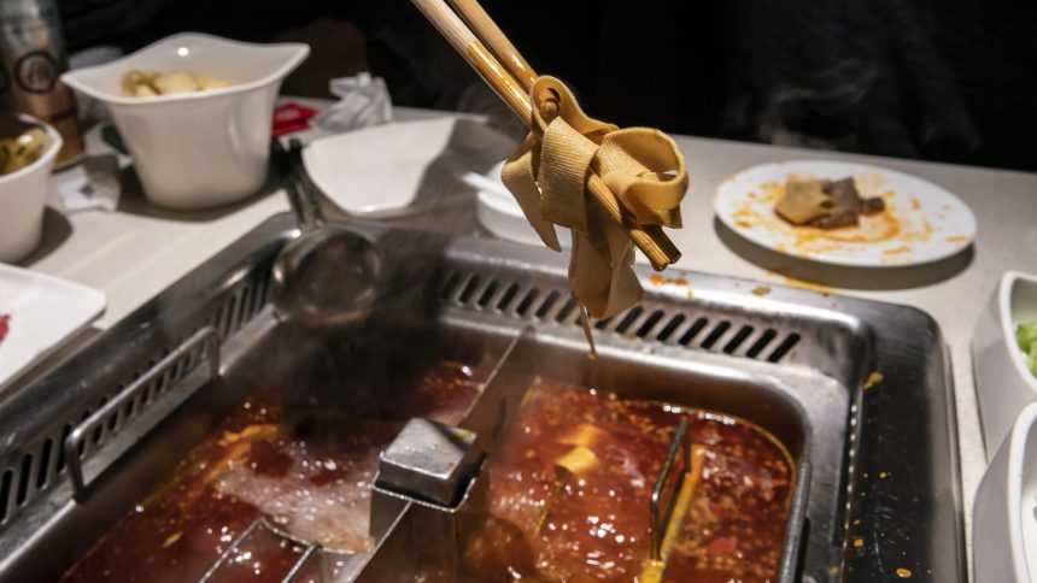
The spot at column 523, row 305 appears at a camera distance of sixty-four centimetres.
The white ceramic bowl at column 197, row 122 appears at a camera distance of seventy centimetres.
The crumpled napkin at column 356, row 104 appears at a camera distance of eighty-six centimetres.
